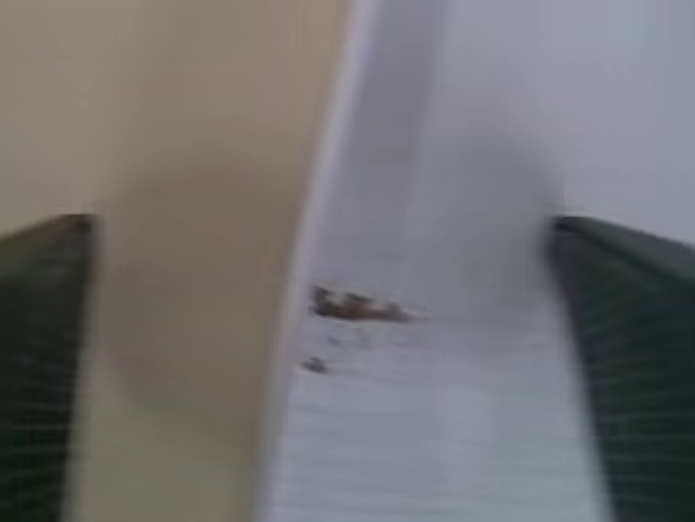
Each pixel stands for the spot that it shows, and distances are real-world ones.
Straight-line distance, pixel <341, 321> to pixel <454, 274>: 1.3 cm.
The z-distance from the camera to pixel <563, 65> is 10.7 cm.
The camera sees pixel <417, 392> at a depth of 10.9 cm.
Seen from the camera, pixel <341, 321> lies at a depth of 10.7 cm.
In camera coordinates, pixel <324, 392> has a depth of 10.7 cm.
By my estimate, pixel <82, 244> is 8.9 cm from the camera.
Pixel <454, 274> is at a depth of 10.8 cm.
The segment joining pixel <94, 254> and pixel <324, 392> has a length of 3.0 cm.
